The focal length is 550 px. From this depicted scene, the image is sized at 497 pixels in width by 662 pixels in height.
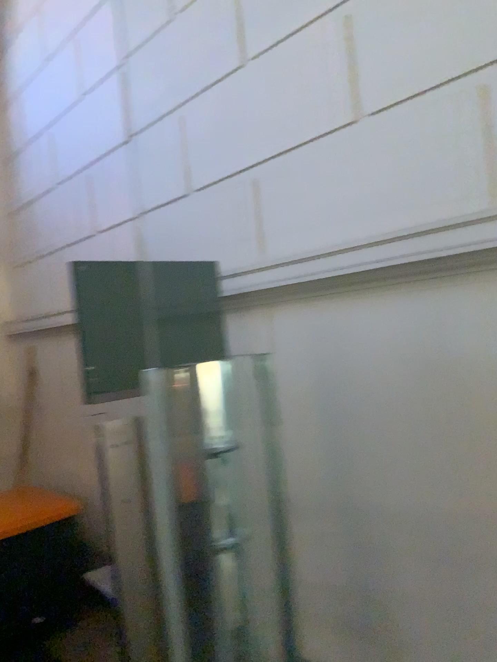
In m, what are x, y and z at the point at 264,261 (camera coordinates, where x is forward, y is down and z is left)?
(2.06, -0.23, -0.06)

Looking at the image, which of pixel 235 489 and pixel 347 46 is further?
pixel 235 489

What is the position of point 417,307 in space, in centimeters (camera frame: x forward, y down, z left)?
(169, -5, -52)

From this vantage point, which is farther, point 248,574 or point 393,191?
point 248,574

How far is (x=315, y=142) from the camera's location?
1.93 meters

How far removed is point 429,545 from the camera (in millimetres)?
1700

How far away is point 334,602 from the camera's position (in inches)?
76.5

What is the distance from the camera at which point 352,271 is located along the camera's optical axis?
1.76 meters

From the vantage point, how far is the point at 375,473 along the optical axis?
6.00ft

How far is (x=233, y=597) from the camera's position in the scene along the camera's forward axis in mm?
2180

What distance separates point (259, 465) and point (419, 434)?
681mm

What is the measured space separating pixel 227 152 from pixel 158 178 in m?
0.50

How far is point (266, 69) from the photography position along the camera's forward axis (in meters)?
2.11

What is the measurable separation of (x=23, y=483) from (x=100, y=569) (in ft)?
6.90

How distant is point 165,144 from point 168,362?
112 cm

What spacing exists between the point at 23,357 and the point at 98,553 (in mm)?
1412

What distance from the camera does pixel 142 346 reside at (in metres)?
1.65

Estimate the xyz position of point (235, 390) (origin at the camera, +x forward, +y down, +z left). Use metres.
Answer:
(2.16, 0.26, 0.05)

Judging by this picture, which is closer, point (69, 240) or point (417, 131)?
point (417, 131)

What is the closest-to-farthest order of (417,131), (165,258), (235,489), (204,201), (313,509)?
(417,131), (313,509), (235,489), (204,201), (165,258)

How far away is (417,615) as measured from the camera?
1739mm

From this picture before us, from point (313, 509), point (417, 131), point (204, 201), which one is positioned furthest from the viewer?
point (204, 201)

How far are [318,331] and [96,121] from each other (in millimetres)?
1904
